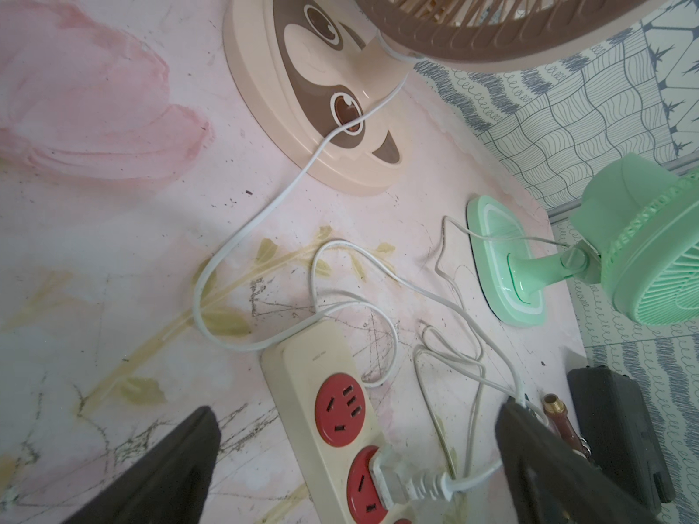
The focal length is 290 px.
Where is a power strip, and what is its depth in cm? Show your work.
Location: (310, 372)
Edge pixels: (294, 450), (377, 418)
Span in the image = √((377 − 294)² + (450 − 418)²) = 89 px
Real span ≈ 5.3 cm
Depth = focal length × real span ÷ span in the image = 290 × 5.3 ÷ 89 = 17.3 cm
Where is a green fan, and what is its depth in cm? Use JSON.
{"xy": [680, 248], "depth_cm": 26.2}
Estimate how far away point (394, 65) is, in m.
0.272
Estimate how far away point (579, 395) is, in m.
0.502
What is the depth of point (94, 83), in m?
0.168
